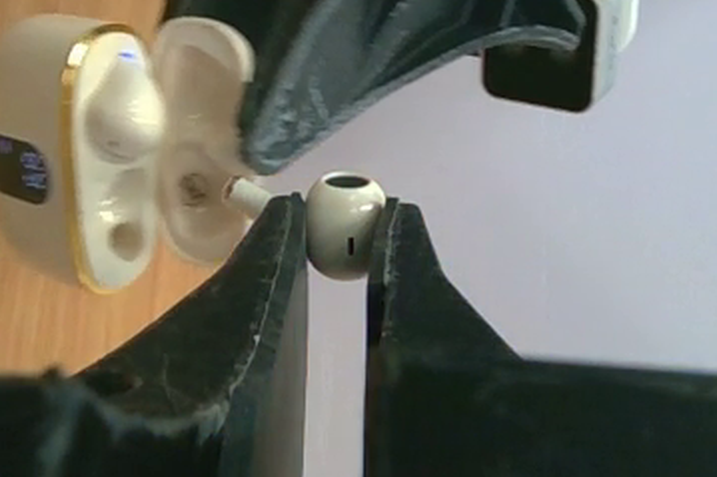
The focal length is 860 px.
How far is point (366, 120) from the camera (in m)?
0.661
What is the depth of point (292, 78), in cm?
16.5
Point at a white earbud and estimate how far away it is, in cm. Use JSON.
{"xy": [122, 118], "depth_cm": 15.5}
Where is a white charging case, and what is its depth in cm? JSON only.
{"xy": [88, 208], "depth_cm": 15.8}
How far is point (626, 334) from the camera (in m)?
0.577
